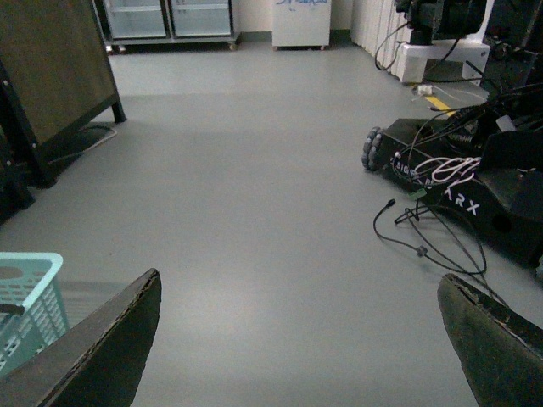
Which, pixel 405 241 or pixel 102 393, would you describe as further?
pixel 405 241

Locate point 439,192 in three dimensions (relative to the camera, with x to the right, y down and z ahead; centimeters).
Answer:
(47.3, -4.4, 95.0)

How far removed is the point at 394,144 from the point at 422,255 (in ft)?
1.320

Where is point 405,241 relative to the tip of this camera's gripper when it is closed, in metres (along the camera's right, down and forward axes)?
(0.348, 0.067, 0.800)

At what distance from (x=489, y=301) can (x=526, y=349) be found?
0.052 feet

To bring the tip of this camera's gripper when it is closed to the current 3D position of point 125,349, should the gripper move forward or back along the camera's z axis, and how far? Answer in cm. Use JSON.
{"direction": "back", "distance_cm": 2.2}

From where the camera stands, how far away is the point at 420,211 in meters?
1.012

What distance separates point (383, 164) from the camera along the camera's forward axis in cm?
114.7

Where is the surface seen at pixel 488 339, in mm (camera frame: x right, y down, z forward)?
(51, 31, 79)

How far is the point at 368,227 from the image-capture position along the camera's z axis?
95.5 cm

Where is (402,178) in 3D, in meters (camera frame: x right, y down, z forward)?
(0.413, -0.092, 1.065)

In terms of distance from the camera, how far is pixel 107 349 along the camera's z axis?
71mm

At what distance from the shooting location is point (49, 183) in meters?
1.194

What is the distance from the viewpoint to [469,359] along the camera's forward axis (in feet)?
0.281

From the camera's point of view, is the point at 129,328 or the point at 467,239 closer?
the point at 129,328

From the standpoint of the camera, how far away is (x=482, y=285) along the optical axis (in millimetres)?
761

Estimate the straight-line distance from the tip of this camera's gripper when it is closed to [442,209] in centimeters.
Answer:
101.1

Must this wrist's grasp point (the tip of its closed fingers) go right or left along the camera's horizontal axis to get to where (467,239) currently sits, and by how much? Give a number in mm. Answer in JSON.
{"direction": "right", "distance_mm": 513}

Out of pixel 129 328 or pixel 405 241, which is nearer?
pixel 129 328

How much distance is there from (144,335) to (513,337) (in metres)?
0.087

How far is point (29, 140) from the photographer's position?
1112 millimetres

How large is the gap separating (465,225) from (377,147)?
1.249 feet

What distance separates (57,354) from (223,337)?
654 millimetres

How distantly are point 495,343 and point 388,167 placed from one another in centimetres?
111.7

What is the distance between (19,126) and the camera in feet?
3.555
